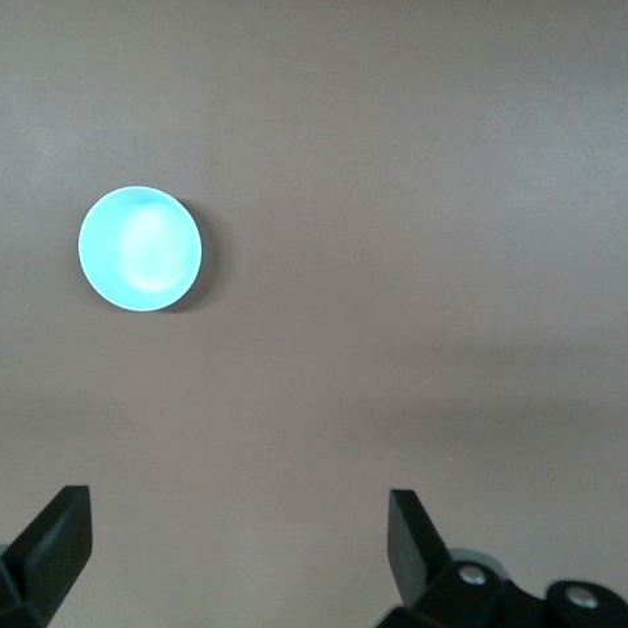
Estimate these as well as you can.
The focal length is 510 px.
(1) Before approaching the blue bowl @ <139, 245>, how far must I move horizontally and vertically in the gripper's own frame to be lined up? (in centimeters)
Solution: The gripper should go 12.9 centimeters left and 9.0 centimeters up.
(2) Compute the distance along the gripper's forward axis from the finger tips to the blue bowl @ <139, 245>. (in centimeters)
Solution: 37.5 centimeters or so.
